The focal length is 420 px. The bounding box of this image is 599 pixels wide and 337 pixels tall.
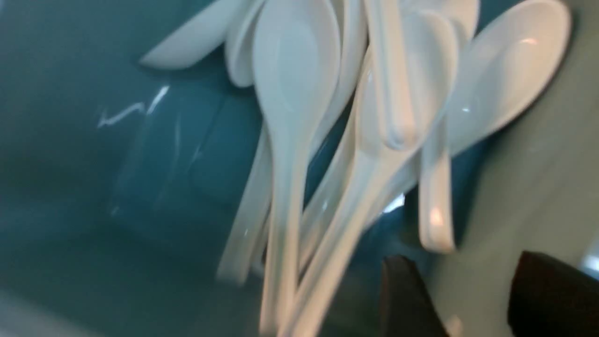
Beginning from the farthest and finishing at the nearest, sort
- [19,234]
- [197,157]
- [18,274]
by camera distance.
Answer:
[197,157] > [19,234] > [18,274]

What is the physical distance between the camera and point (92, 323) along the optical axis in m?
0.141

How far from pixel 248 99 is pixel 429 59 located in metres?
0.093

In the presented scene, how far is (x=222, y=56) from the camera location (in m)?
0.221

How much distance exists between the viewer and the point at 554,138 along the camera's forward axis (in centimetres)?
17.0

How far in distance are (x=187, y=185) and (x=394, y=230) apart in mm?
108

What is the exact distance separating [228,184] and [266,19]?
0.084 metres

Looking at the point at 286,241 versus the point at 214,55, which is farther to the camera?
the point at 214,55

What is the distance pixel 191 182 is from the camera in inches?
8.69

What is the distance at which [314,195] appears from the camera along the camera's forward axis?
0.626 ft

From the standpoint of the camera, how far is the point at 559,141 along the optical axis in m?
0.167

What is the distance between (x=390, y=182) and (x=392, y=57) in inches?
2.08

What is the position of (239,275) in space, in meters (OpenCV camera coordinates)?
(-0.034, 0.049, 0.210)

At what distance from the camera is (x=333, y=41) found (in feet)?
0.588

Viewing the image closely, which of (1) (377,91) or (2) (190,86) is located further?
(2) (190,86)

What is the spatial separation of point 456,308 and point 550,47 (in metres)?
0.117

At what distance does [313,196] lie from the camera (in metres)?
0.191

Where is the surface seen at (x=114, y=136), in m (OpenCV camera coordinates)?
(-0.097, -0.020, 0.215)

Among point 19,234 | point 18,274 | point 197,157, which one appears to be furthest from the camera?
point 197,157

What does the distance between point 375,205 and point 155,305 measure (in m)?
0.097

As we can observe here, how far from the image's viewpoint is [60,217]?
0.631 feet

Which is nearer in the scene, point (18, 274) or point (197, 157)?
point (18, 274)

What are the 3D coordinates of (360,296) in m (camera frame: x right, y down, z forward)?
(0.026, 0.060, 0.213)
